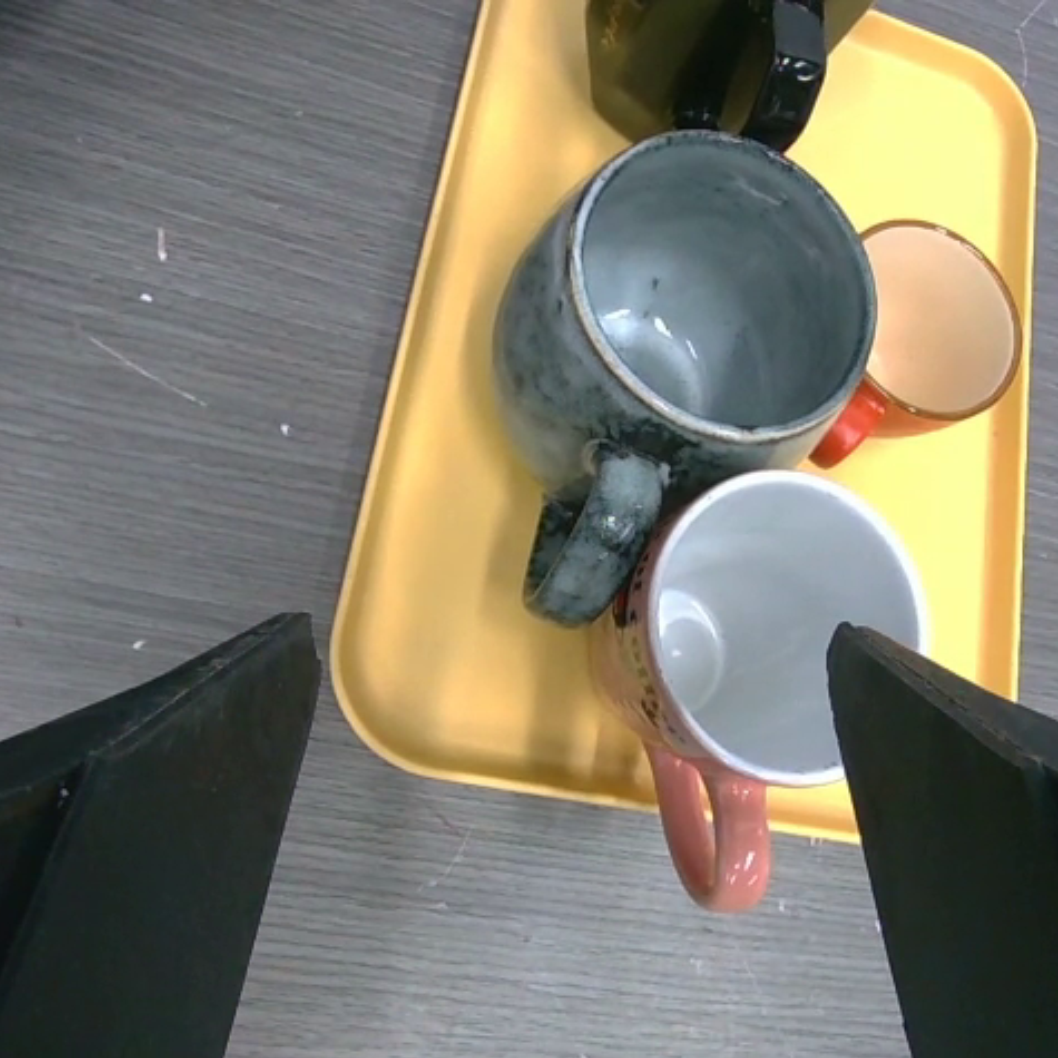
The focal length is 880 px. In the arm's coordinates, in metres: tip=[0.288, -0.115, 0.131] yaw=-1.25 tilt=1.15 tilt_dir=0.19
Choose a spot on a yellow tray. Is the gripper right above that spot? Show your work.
Yellow tray: pixel (466, 691)
Where the gripper would land: (458, 687)
Offset right in the picture ≈ 0.003 m
Offset up in the picture ≈ -0.001 m
Picture right, in the arm's axes = (cos(yaw), sin(yaw)) = (cos(-1.25), sin(-1.25)) = (0.315, -0.949)
Picture up, in the arm's axes = (-sin(yaw), cos(yaw)) = (0.949, 0.315)
Move = offset right × picture right + offset up × picture up = 0.003 × (0.315, -0.949) + (-0.001) × (0.949, 0.315) = (0.000, -0.003) m
Goal = tip + move = (0.288, -0.115) + (0.000, -0.003) = (0.288, -0.118) m
Length of the move = √(0.000² + (-0.003)²) = 0.003 m
Lined up (within 0.02 m)? 0.003 < 0.02, so yes
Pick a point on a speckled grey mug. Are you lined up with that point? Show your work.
Speckled grey mug: pixel (684, 328)
Where the gripper would land: (458, 687)
Offset right in the picture ≈ 0.066 m
Offset up in the picture ≈ 0.115 m
Picture right, in the arm's axes = (cos(yaw), sin(yaw)) = (cos(-1.25), sin(-1.25)) = (0.315, -0.949)
Picture up, in the arm's axes = (-sin(yaw), cos(yaw)) = (0.949, 0.315)
Move = offset right × picture right + offset up × picture up = 0.066 × (0.315, -0.949) + 0.115 × (0.949, 0.315) = (0.130, -0.026) m
Goal = tip + move = (0.288, -0.115) + (0.130, -0.026) = (0.418, -0.141) m
Length of the move = √(0.130² + (-0.026)²) = 0.133 m
Lined up (within 0.02 m)? 0.133 ≥ 0.02, so no
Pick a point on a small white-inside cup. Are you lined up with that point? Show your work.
Small white-inside cup: pixel (778, 557)
Where the gripper would land: (458, 687)
Offset right in the picture ≈ 0.075 m
Offset up in the picture ≈ 0.031 m
Picture right, in the arm's axes = (cos(yaw), sin(yaw)) = (cos(-1.25), sin(-1.25)) = (0.315, -0.949)
Picture up, in the arm's axes = (-sin(yaw), cos(yaw)) = (0.949, 0.315)
Move = offset right × picture right + offset up × picture up = 0.075 × (0.315, -0.949) + 0.031 × (0.949, 0.315) = (0.053, -0.061) m
Goal = tip + move = (0.288, -0.115) + (0.053, -0.061) = (0.341, -0.176) m
Length of the move = √(0.053² + (-0.061)²) = 0.081 m
Lined up (within 0.02 m)? 0.081 ≥ 0.02, so no
